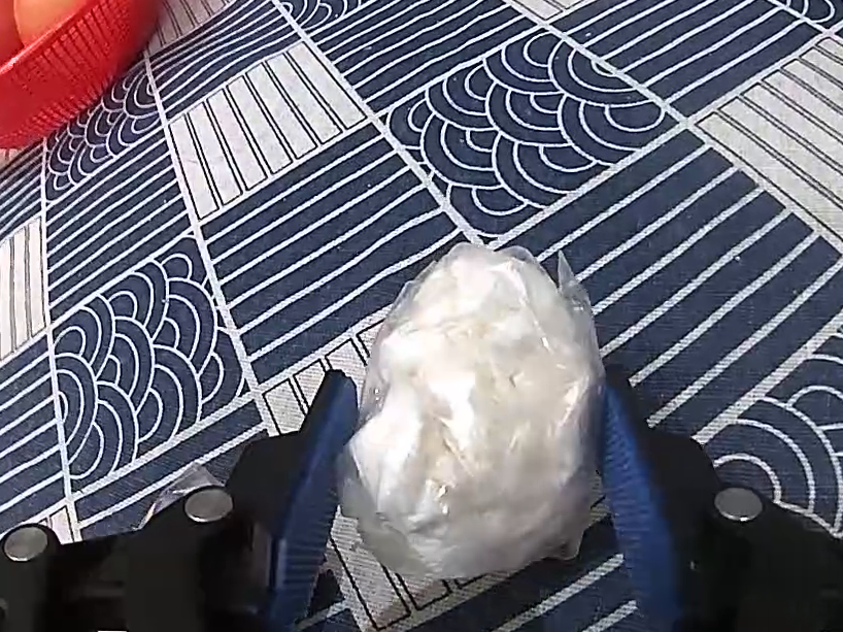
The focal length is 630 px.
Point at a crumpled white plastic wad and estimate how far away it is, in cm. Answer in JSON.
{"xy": [476, 424], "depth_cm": 9.6}
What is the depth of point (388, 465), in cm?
9.7
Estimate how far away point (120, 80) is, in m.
0.30
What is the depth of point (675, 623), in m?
0.06
